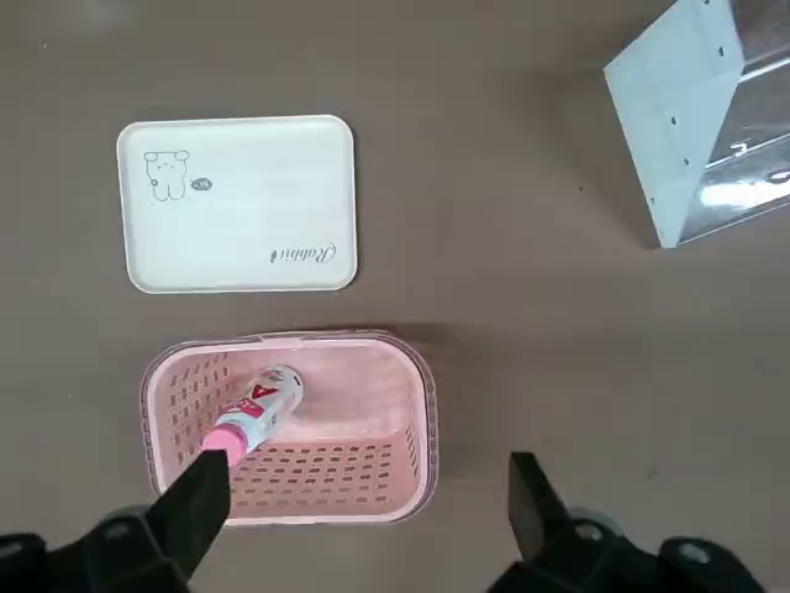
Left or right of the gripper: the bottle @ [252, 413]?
left
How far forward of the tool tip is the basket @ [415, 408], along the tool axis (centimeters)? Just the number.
34.0
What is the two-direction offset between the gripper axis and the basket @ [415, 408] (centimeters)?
right: 2.2, down: 10.4
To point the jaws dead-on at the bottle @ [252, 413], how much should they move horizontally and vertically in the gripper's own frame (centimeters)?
left: 14.7, down: 10.6
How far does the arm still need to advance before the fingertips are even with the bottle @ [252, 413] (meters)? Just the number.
0.326
